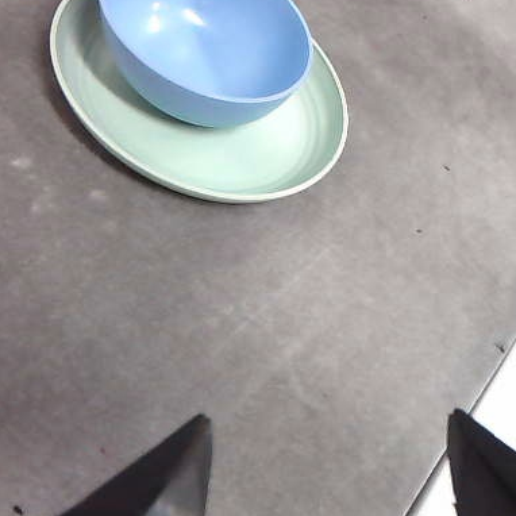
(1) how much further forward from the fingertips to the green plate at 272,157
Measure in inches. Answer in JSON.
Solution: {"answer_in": 13.0}
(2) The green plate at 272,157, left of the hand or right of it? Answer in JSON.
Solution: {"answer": "left"}
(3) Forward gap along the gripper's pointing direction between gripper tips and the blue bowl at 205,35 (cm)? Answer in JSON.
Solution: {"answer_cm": 38.2}
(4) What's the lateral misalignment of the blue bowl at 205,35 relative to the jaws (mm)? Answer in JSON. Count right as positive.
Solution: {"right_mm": -93}
